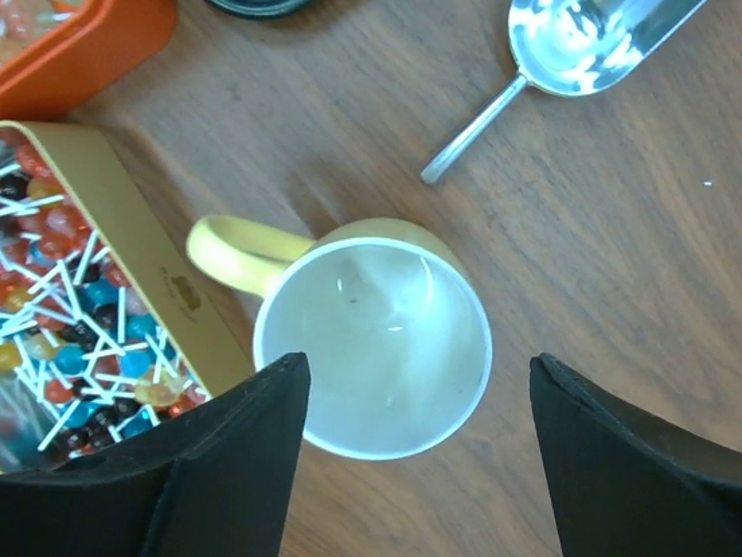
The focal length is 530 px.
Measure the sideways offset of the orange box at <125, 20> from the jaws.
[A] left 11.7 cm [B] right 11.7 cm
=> [A] left 11.7 cm
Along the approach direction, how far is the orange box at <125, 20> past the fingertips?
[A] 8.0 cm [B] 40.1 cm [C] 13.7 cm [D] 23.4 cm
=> [C] 13.7 cm
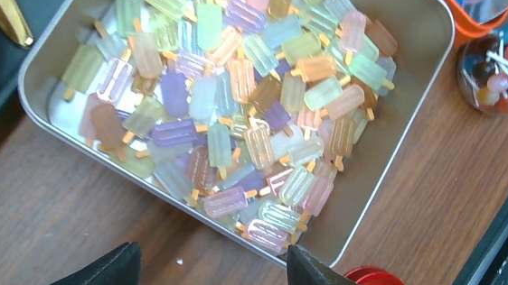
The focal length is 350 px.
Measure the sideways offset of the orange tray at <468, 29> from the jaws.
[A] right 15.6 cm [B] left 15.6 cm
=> [A] right 15.6 cm
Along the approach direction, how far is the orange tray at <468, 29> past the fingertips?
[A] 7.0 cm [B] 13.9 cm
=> [B] 13.9 cm
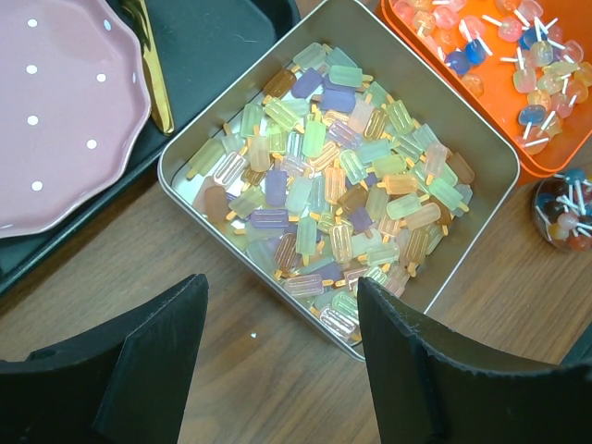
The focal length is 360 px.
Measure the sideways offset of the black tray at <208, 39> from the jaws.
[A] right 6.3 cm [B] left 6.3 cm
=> [B] left 6.3 cm
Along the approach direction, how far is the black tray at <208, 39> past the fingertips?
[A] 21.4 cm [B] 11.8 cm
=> [A] 21.4 cm
